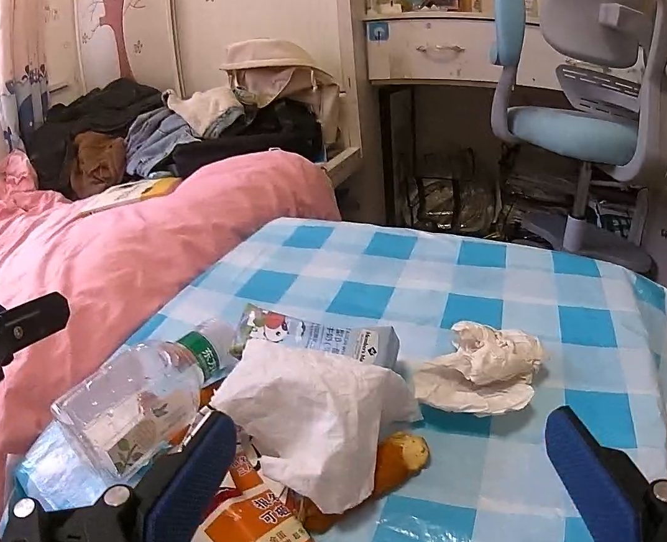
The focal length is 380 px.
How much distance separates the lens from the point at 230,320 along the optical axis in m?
0.382

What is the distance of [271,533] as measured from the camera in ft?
0.550

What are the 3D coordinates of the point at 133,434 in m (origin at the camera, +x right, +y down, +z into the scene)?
(-0.127, 0.095, 0.197)

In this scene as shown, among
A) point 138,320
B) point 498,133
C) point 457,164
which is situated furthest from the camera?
point 457,164

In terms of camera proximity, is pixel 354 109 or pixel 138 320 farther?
pixel 354 109

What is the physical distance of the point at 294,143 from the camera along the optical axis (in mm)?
848

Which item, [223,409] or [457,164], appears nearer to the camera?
[223,409]

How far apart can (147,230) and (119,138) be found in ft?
2.395

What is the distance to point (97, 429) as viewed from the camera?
0.187 meters

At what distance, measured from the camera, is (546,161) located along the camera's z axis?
1.256m

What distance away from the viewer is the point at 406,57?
3.076 feet

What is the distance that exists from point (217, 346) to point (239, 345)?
18mm

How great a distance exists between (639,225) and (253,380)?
3.893ft

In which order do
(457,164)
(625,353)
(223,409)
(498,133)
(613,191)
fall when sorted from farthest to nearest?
(457,164), (613,191), (498,133), (625,353), (223,409)

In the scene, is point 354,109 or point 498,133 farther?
point 354,109

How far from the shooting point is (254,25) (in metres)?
0.988

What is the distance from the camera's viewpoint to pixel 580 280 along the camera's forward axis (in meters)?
0.353

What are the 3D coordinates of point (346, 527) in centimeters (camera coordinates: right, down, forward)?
(0.3, 14.9, 18.8)

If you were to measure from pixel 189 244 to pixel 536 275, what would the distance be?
440 millimetres

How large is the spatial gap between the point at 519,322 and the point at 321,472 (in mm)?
237

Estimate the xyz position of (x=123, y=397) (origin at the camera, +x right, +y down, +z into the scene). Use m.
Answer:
(-0.138, 0.076, 0.209)

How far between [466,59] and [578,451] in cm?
105.3

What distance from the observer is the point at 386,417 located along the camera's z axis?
229 mm
